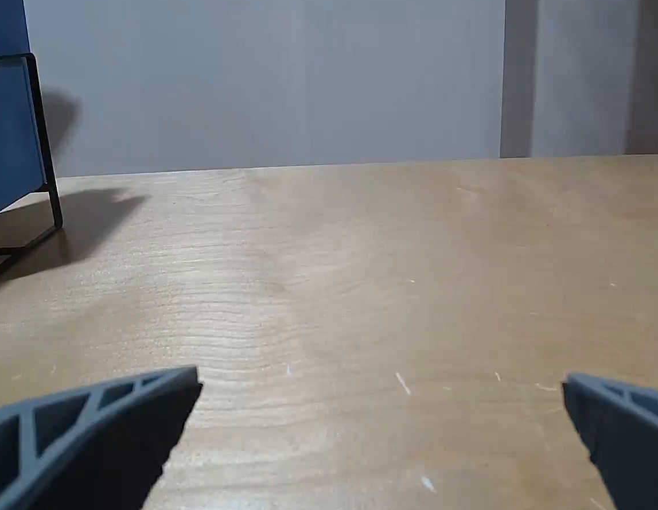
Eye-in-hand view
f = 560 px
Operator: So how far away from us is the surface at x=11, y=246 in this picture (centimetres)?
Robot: Estimated at 42.3 cm.
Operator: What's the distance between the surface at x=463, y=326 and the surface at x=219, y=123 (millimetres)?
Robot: Approximately 1411 mm.
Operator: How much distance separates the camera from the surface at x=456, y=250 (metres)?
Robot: I'd say 0.376 m.
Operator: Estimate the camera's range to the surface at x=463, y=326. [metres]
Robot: It's 0.283 m away.
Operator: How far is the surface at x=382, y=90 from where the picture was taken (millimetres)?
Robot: I'd say 1379 mm.
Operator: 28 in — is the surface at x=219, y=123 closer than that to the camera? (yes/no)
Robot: No
